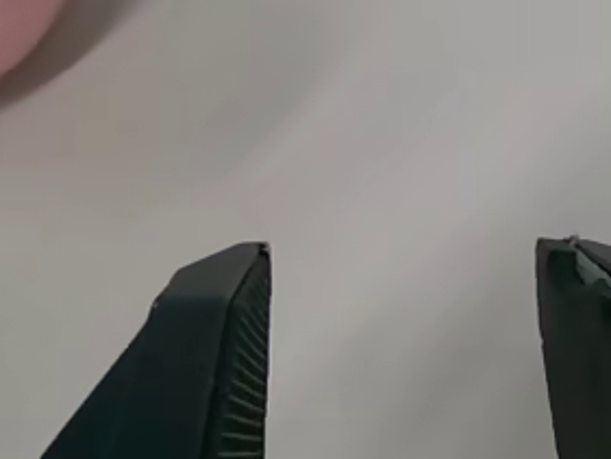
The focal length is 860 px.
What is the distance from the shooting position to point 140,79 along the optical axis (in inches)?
11.04

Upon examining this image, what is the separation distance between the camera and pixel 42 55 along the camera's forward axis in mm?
290

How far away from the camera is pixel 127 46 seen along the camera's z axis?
28.8 cm

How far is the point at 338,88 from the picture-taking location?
10.61 inches

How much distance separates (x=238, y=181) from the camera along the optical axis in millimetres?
255

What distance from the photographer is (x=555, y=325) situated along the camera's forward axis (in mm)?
91

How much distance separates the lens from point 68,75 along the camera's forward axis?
0.935ft

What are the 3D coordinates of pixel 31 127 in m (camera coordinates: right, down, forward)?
(-0.089, -0.033, 0.276)

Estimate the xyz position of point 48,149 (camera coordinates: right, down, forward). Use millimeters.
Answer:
(-81, -26, 270)

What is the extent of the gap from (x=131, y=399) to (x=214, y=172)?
19.4 cm

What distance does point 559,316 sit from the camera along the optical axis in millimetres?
89

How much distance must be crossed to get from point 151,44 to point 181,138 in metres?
0.04

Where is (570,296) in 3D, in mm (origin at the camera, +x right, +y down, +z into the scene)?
(27, 7, 86)

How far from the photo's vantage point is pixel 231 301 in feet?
0.25
